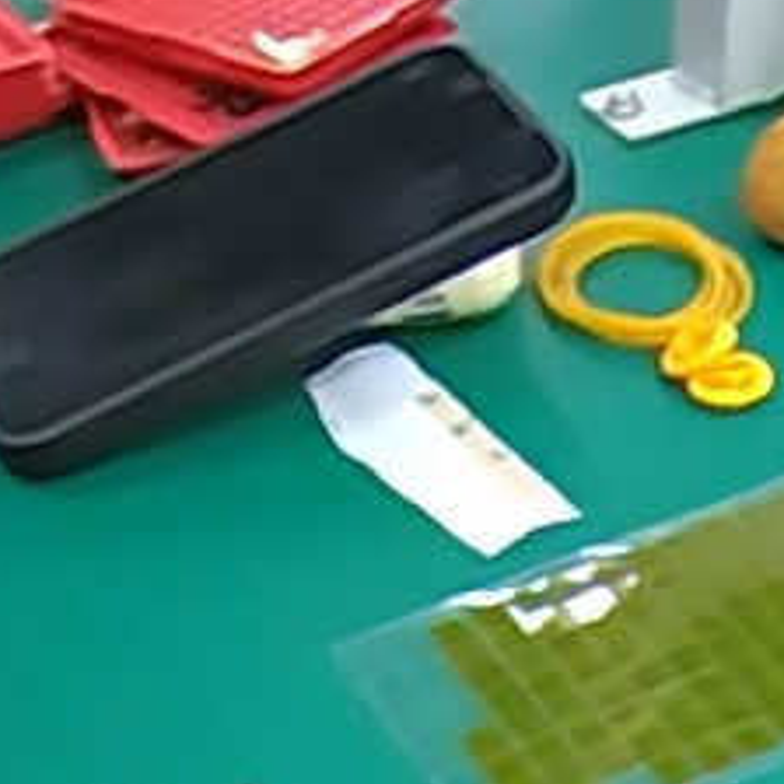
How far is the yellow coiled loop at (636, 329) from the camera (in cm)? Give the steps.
Edge pixels: (534, 284), (753, 284)
Real size: about 5.8 cm
Apparent size = 753 - 534 = 219 px
Focal length: about 2010 px
Depth = focal length * real size / apparent size = 2010 * 5.8 / 219 = 53.2 cm
